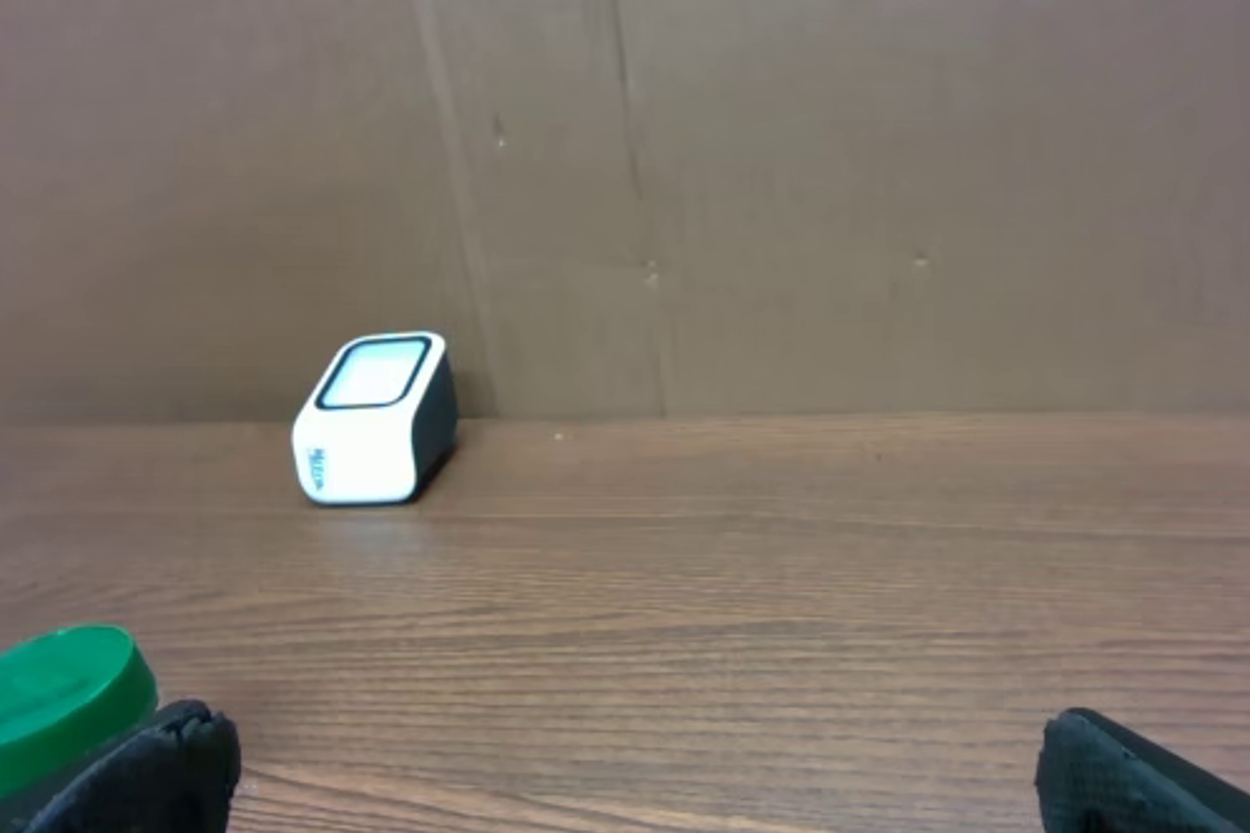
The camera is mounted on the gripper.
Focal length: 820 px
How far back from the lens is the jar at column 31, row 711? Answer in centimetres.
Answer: approximately 27.6 cm
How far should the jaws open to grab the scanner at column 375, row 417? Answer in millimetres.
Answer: approximately 117 mm
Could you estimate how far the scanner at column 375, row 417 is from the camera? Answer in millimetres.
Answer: approximately 554 mm
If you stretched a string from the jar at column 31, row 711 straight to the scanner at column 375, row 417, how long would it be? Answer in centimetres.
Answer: approximately 30.0 cm
